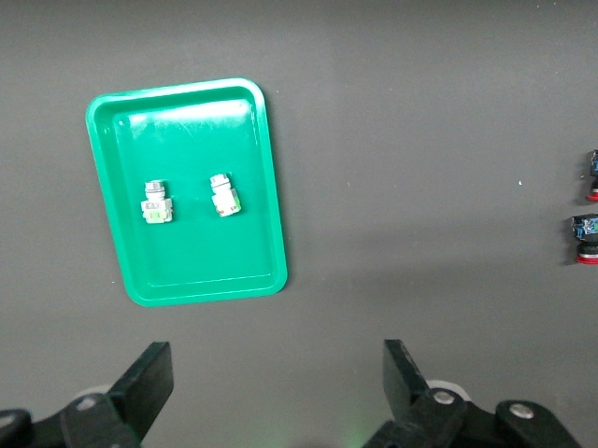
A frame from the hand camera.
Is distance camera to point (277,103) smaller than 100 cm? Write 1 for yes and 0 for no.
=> 1
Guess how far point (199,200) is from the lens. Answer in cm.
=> 57.7 cm.
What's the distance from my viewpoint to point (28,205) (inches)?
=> 23.0 in.
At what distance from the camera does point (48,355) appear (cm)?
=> 64.8 cm.
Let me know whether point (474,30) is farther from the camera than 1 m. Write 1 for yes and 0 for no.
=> 0
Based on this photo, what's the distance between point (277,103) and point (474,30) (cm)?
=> 30.1 cm.
